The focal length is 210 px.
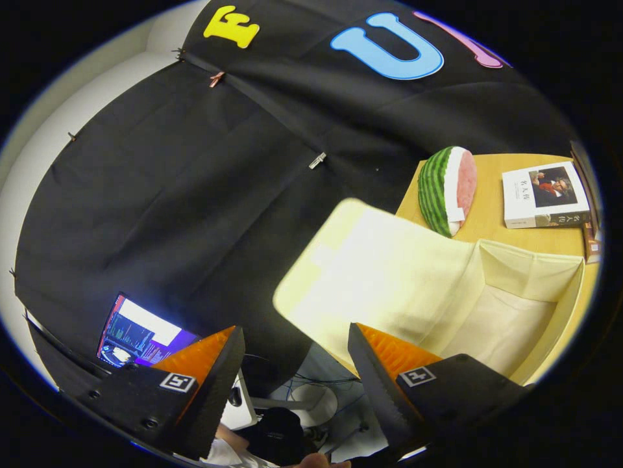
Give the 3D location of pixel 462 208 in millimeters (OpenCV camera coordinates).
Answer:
(380, -77, 434)

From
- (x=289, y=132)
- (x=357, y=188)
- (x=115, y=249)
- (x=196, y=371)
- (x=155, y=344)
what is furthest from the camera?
(x=357, y=188)

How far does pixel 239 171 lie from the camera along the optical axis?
0.89 meters

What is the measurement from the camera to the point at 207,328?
86.5 centimetres

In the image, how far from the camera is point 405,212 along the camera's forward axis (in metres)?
0.76

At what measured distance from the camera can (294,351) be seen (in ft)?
3.70

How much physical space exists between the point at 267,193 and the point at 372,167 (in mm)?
522

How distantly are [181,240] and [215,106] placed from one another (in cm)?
77.8

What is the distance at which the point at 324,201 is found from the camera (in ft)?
3.45

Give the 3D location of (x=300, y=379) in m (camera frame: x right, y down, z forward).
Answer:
(-0.060, 1.248, 1.237)

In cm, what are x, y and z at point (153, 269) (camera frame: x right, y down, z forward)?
(-70.4, 17.6, 75.1)

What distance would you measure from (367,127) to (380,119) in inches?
3.06

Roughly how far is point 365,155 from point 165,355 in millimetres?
1247

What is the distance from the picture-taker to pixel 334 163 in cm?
105.7

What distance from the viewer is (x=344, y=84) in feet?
2.02

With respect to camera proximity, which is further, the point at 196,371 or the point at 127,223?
the point at 127,223

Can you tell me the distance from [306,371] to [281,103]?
1943mm

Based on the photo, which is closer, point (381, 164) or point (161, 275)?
point (161, 275)

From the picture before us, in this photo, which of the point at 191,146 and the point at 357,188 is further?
the point at 357,188

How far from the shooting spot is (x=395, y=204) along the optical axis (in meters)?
1.08

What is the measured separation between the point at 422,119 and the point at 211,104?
95.3 cm

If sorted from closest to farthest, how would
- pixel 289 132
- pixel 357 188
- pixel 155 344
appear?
pixel 155 344 → pixel 289 132 → pixel 357 188

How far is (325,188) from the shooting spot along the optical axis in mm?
1049
